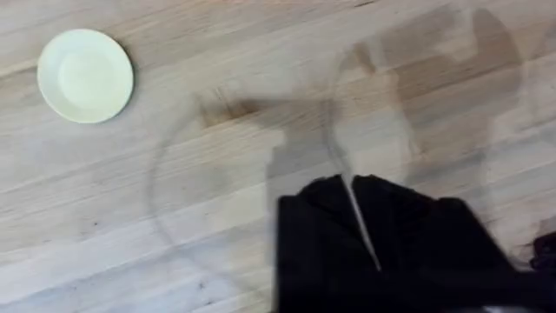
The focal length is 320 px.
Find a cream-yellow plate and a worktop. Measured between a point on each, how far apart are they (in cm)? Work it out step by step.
Cream-yellow plate: pixel (85, 75), depth ≈ 39.9 cm
Worktop: pixel (261, 79), depth ≈ 41.2 cm
Gap across the image ≈ 22.2 cm
Depth gap = 41.2 - 39.9 = 1.3 cm
Straight-line distance = √(gap across the image² + depth gap²) = √(22.2² + 1.3²) = 22.2 cm
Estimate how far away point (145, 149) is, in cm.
41.2
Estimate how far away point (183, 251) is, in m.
0.42
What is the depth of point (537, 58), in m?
0.43
